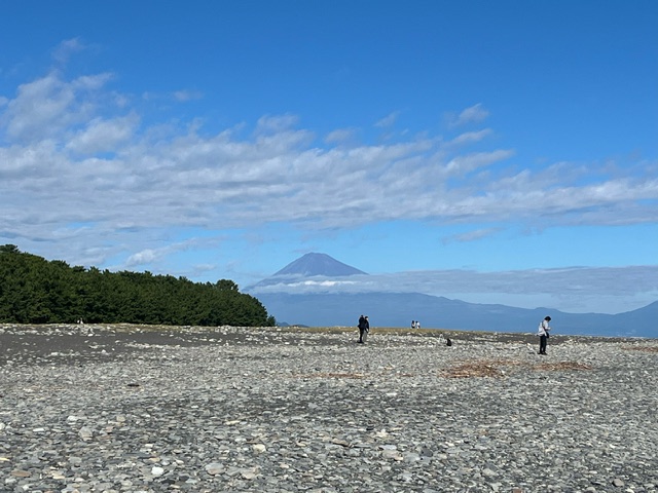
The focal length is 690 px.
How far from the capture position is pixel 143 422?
17828 mm

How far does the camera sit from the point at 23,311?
67.0 metres

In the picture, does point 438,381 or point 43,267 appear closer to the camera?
point 438,381

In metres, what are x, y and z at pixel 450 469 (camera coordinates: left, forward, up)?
(-2.57, 14.54, -4.72)

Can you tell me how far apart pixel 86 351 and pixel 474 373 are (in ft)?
78.2

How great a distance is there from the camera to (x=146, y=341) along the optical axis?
52750mm

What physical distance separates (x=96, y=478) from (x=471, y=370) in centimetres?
2492

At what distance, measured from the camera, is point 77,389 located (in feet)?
83.1

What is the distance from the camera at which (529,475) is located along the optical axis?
1452 cm

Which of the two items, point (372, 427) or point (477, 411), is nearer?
point (372, 427)

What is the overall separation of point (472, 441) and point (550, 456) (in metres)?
1.93

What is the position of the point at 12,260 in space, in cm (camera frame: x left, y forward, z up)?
(3330, 7250, -146)

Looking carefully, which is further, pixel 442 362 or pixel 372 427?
pixel 442 362

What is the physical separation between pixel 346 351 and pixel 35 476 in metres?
38.3

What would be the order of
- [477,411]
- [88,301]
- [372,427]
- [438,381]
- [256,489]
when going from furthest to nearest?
[88,301]
[438,381]
[477,411]
[372,427]
[256,489]

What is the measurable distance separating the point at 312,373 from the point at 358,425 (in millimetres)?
15021

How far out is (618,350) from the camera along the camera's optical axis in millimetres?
61188

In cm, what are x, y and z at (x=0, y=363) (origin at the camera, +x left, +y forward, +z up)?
(1687, 3534, -599)

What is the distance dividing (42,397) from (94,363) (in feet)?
48.1

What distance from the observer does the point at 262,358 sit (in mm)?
41844

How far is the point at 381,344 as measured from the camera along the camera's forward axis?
6025 cm

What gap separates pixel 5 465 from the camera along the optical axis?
13438 millimetres

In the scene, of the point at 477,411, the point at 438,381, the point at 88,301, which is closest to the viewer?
the point at 477,411
